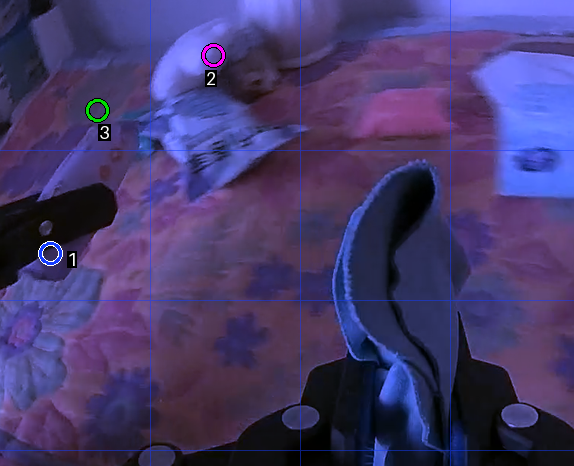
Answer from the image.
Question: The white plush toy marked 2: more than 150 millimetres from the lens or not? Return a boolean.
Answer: True

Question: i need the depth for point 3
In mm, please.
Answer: 477

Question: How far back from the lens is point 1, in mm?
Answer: 173

